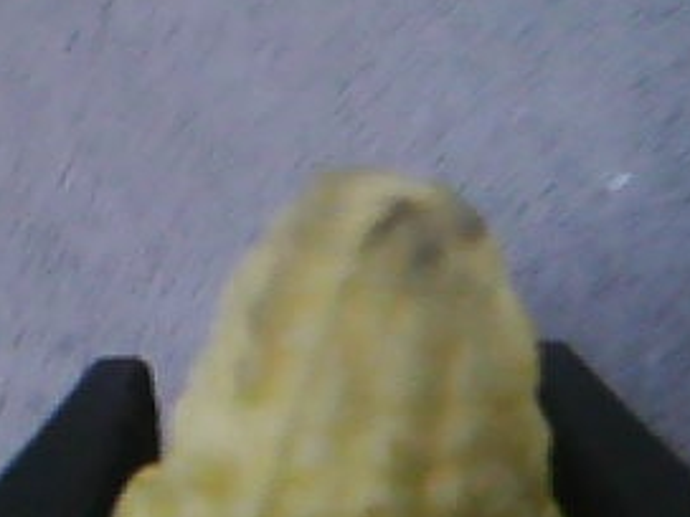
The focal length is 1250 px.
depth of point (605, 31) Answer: 40.7 centimeters
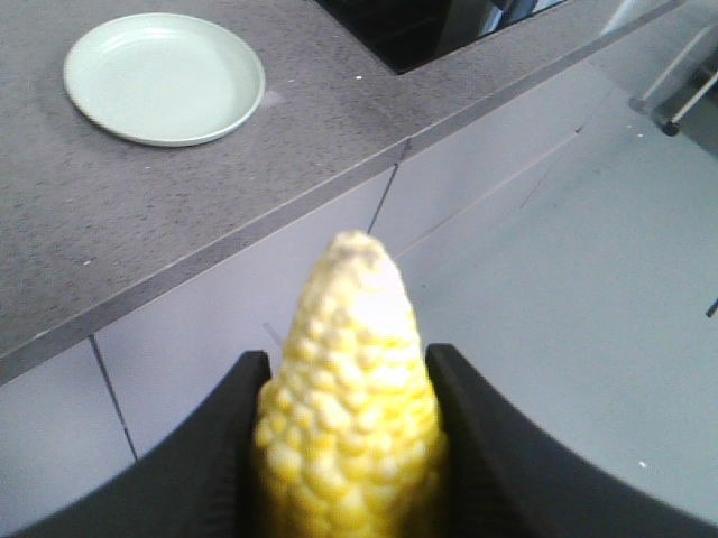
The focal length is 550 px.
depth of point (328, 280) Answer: 9.6 centimeters
